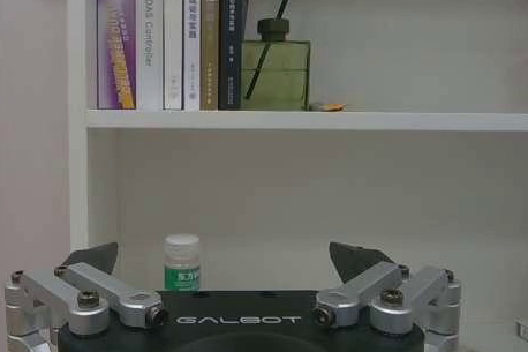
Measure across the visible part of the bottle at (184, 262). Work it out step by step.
Real span ≈ 3.8 cm
Endpoints: (165, 262), (200, 262)
Apparent span = 200 - 165 = 35 px
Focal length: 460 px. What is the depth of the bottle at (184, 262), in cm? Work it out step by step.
Distance from the camera = focal length × real span / apparent span = 460 × 3.8 / 35 = 49.9 cm
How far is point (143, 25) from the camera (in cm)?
50.4
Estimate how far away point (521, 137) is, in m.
0.727
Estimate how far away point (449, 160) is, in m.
0.723
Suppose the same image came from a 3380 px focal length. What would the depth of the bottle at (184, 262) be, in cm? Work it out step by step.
Distance from the camera = focal length × real span / apparent span = 3380 × 3.8 / 35 = 367.0 cm
